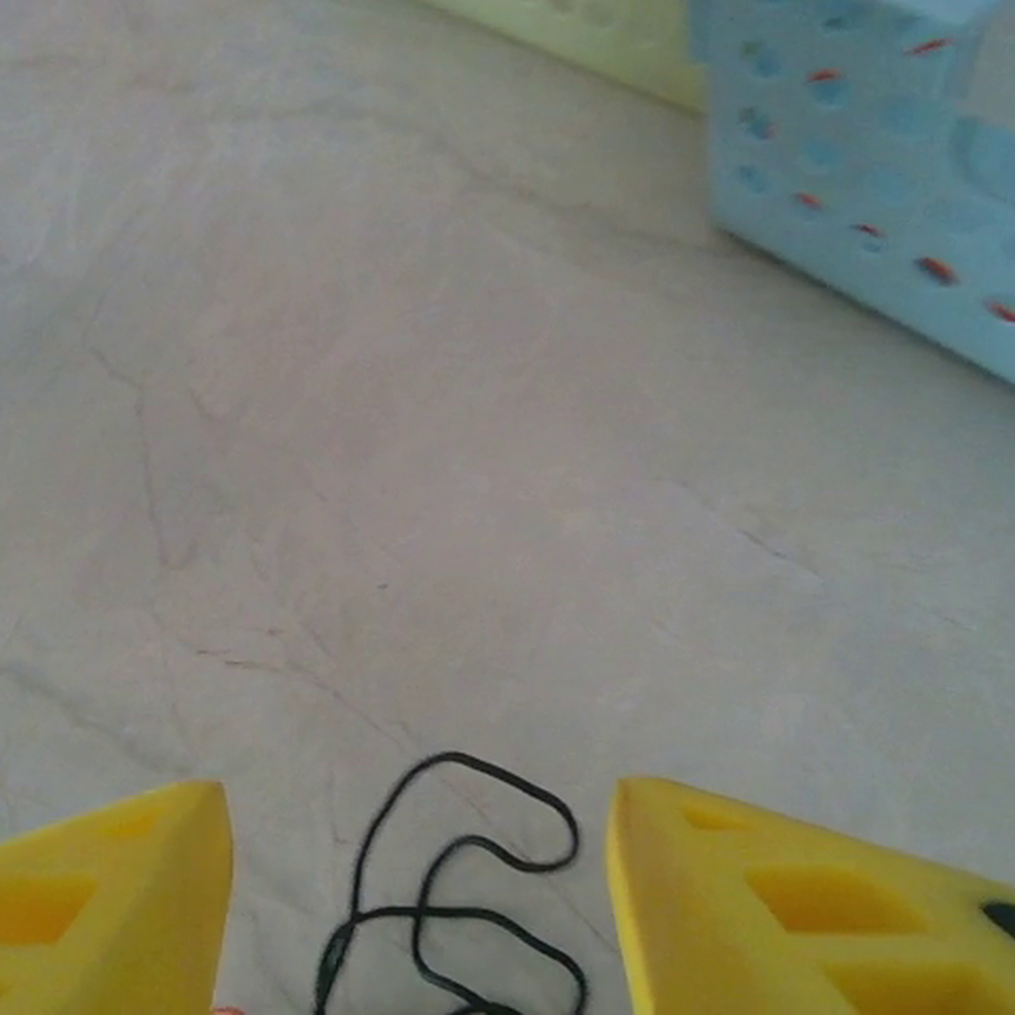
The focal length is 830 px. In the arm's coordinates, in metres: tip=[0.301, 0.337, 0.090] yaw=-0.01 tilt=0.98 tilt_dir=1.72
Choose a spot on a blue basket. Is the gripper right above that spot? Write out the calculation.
Blue basket: at (857, 168)
Where the gripper would land: (507, 882)
Gap right in the picture ~ 0.081 m
Gap up in the picture ~ 0.118 m
Picture right, in the arm's axes = (cos(yaw), sin(yaw)) = (cos(-0.01), sin(-0.01)) = (1.000, -0.010)
Picture up, in the arm's axes = (-sin(yaw), cos(yaw)) = (0.010, 1.000)
Move = gap right * picture right + gap up * picture up = 0.081 * (1.000, -0.010) + 0.118 * (0.010, 1.000) = (0.082, 0.117) m
New position = tip + move = (0.301, 0.337) + (0.082, 0.117) = (0.383, 0.454) m
Length of the move = sqrt(0.082**2 + 0.117**2) = 0.143 m
Lined up (within 0.02 m)? 0.143 >= 0.02, so no
